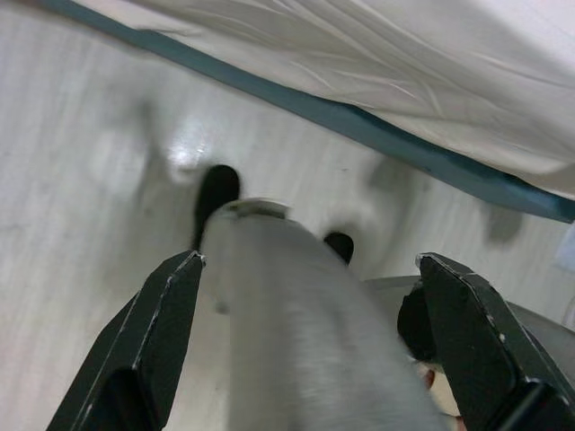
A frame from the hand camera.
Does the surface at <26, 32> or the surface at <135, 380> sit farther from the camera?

the surface at <26, 32>

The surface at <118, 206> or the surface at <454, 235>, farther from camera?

the surface at <454, 235>

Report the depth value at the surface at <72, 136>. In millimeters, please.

547 millimetres

